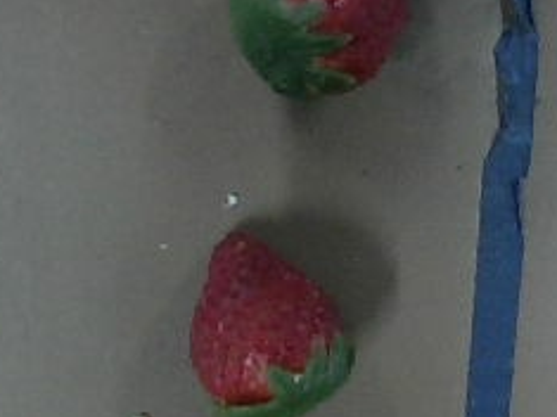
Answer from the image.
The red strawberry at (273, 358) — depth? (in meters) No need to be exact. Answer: about 0.21 meters
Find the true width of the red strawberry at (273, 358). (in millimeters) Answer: about 32 millimeters
